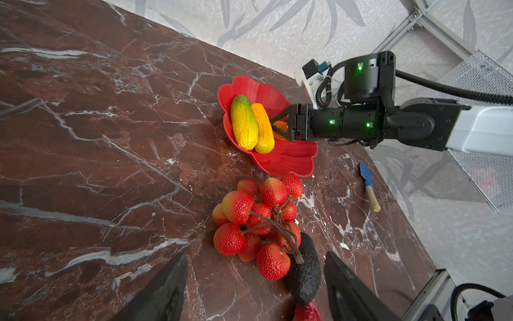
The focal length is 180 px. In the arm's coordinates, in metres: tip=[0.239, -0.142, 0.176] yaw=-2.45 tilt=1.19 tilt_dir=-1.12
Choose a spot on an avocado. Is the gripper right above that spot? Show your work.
Avocado: pixel (303, 275)
Going straight down, the gripper lands at: (180, 289)
Error right in the picture ≈ 0.152 m
Error up in the picture ≈ 0.016 m
Picture right, in the arm's axes = (cos(yaw), sin(yaw)) = (cos(-2.45), sin(-2.45)) = (-0.770, -0.638)
Picture up, in the arm's axes = (-sin(yaw), cos(yaw)) = (0.638, -0.770)
Move = error right × picture right + error up × picture up = 0.152 × (-0.770, -0.638) + 0.016 × (0.638, -0.770) = (-0.107, -0.109) m
New position = tip + move = (0.239, -0.142) + (-0.107, -0.109) = (0.132, -0.251) m
Distance to move = √((-0.107)² + (-0.109)²) = 0.153 m
Lined up (within 0.02 m)? 0.153 ≥ 0.02, so no
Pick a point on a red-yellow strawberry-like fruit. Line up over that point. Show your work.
Red-yellow strawberry-like fruit: pixel (228, 239)
Going straight down, the gripper lands at: (180, 289)
Error right in the picture ≈ 0.035 m
Error up in the picture ≈ 0.045 m
Picture right, in the arm's axes = (cos(yaw), sin(yaw)) = (cos(-2.45), sin(-2.45)) = (-0.770, -0.638)
Picture up, in the arm's axes = (-sin(yaw), cos(yaw)) = (0.638, -0.770)
Move = error right × picture right + error up × picture up = 0.035 × (-0.770, -0.638) + 0.045 × (0.638, -0.770) = (0.002, -0.057) m
New position = tip + move = (0.239, -0.142) + (0.002, -0.057) = (0.241, -0.199) m
Distance to move = √(0.002² + (-0.057)²) = 0.057 m
Lined up before moving (within 0.02 m)? 0.057 ≥ 0.02, so no
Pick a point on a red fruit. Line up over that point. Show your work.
Red fruit: pixel (273, 260)
Going straight down, the gripper lands at: (180, 289)
Error right in the picture ≈ 0.081 m
Error up in the picture ≈ 0.024 m
Picture right, in the arm's axes = (cos(yaw), sin(yaw)) = (cos(-2.45), sin(-2.45)) = (-0.770, -0.638)
Picture up, in the arm's axes = (-sin(yaw), cos(yaw)) = (0.638, -0.770)
Move = error right × picture right + error up × picture up = 0.081 × (-0.770, -0.638) + 0.024 × (0.638, -0.770) = (-0.047, -0.070) m
New position = tip + move = (0.239, -0.142) + (-0.047, -0.070) = (0.192, -0.212) m
Distance to move = √((-0.047)² + (-0.070)²) = 0.084 m
Lined up before moving (within 0.02 m)? 0.084 ≥ 0.02, so no
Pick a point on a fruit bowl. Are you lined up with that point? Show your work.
Fruit bowl: pixel (291, 156)
Going straight down, the gripper lands at: (180, 289)
Error right in the picture ≈ 0.191 m
Error up in the picture ≈ 0.247 m
Picture right, in the arm's axes = (cos(yaw), sin(yaw)) = (cos(-2.45), sin(-2.45)) = (-0.770, -0.638)
Picture up, in the arm's axes = (-sin(yaw), cos(yaw)) = (0.638, -0.770)
Move = error right × picture right + error up × picture up = 0.191 × (-0.770, -0.638) + 0.247 × (0.638, -0.770) = (0.011, -0.312) m
New position = tip + move = (0.239, -0.142) + (0.011, -0.312) = (0.250, -0.454) m
Distance to move = √(0.011² + (-0.312)²) = 0.312 m
Lined up (within 0.02 m)? 0.312 ≥ 0.02, so no
